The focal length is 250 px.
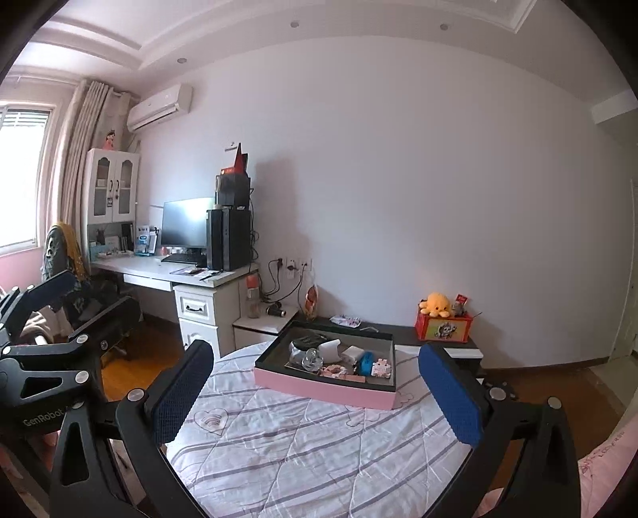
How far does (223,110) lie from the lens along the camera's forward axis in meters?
1.54

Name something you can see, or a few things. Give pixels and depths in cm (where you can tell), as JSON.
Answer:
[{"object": "white bench", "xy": [170, 267]}, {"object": "monitor", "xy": [186, 223], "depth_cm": 157.4}]

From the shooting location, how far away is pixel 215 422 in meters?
0.34

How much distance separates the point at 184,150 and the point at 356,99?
1417 millimetres

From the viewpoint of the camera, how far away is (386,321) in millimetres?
1529

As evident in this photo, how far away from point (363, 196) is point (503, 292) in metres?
1.16

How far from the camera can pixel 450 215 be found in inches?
52.14

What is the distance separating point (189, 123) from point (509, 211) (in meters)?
2.55

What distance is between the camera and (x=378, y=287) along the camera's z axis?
4.929ft

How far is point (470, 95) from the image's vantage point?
111.1 cm

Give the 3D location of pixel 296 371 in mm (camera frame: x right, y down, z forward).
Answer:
(-33, 185, 434)

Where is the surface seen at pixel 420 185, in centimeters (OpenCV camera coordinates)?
(65.1, -53.7, 133.8)

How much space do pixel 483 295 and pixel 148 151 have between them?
3066mm

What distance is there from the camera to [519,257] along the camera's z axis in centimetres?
123.5

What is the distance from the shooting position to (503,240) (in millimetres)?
1252

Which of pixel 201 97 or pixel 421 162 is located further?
pixel 201 97

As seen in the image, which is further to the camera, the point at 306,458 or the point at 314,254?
the point at 314,254

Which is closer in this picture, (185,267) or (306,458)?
(306,458)
